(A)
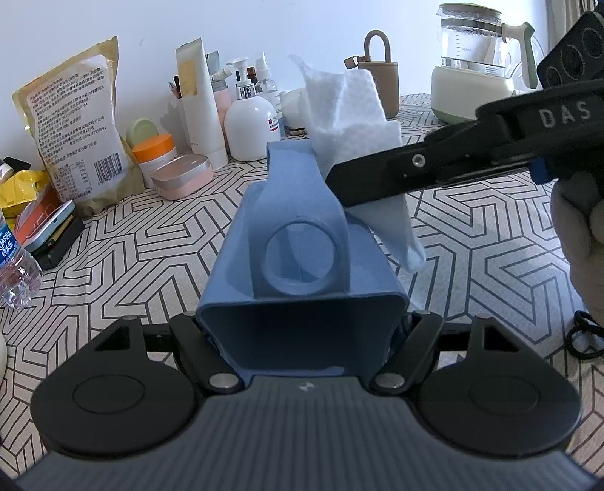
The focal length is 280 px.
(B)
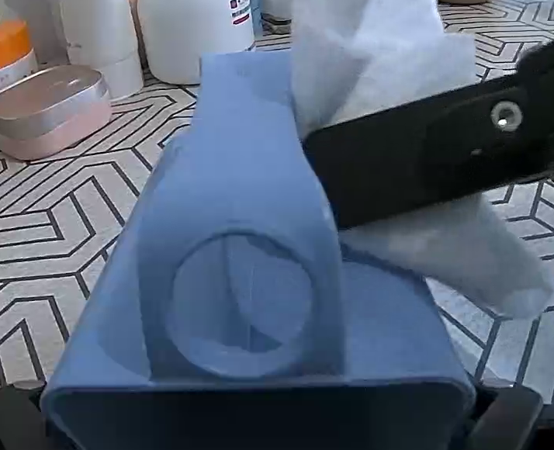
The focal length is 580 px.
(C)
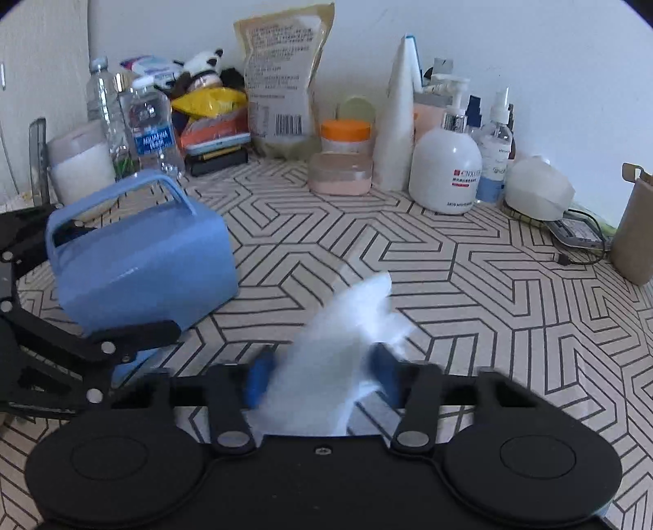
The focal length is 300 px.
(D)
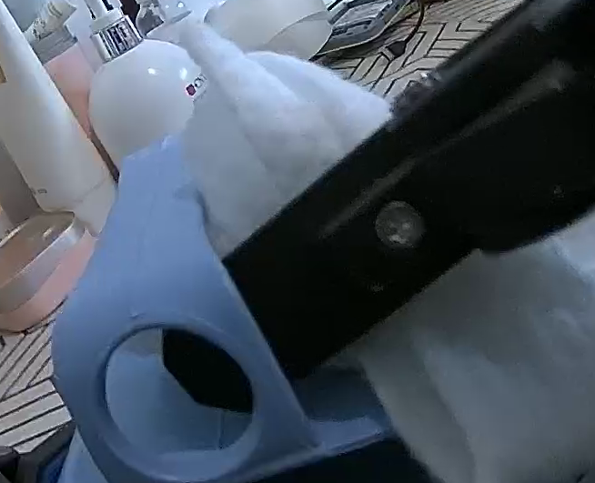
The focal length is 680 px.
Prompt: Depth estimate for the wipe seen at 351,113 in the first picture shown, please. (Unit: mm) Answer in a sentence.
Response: I'd say 113 mm.

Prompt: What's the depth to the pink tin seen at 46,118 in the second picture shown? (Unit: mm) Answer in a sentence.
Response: The depth is 303 mm.

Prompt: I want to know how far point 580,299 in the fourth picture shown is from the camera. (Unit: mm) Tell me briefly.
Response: Maybe 76 mm.

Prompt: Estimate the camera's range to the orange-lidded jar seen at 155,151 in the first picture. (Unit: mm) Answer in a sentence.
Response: I'd estimate 333 mm.

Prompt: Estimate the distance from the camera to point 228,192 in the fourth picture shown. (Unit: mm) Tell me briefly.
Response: About 91 mm.

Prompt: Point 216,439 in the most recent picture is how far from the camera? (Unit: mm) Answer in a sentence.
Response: Its depth is about 92 mm.

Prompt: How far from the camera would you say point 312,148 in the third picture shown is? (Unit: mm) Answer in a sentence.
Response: It's about 387 mm away.

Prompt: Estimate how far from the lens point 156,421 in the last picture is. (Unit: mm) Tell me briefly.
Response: About 94 mm.

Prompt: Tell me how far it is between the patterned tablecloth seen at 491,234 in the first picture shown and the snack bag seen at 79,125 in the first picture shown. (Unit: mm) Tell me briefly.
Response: Roughly 474 mm.

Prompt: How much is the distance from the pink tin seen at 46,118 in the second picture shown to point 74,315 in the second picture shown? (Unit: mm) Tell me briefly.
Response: Roughly 145 mm in a straight line.

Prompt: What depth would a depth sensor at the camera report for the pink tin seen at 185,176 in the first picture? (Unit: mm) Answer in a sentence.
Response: It's 305 mm away.

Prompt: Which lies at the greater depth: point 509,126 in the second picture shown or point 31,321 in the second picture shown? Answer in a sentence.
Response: The more distant is point 31,321 in the second picture shown.

